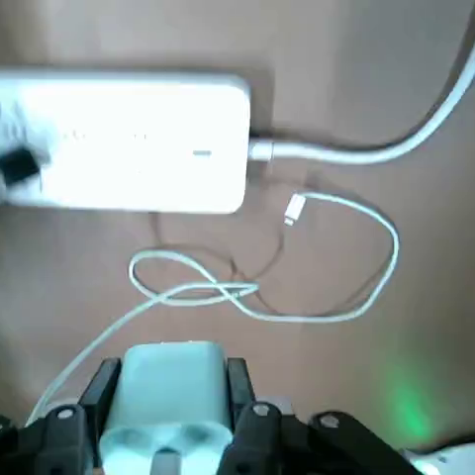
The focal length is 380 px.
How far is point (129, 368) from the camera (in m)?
0.14
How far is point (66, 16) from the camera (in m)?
0.23
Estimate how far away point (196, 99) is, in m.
0.23
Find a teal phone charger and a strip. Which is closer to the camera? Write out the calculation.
Teal phone charger: pixel (169, 391), depth ≈ 12.6 cm
Strip: pixel (111, 140), depth ≈ 25.0 cm
Comparison: 12.6 < 25.0
Closer: teal phone charger
